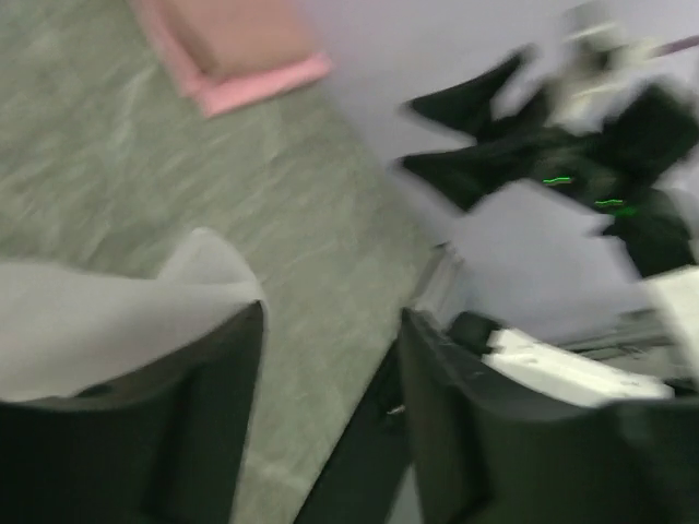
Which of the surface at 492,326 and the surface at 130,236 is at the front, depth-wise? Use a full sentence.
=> Comparing how far the surface at 492,326 and the surface at 130,236 are from the camera, the nearer is the surface at 130,236.
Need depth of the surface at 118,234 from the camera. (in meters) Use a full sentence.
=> The surface at 118,234 appears at a camera distance of 0.424 m.
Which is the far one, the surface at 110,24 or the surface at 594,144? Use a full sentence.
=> As for the surface at 110,24 and the surface at 594,144, the farther away is the surface at 110,24.
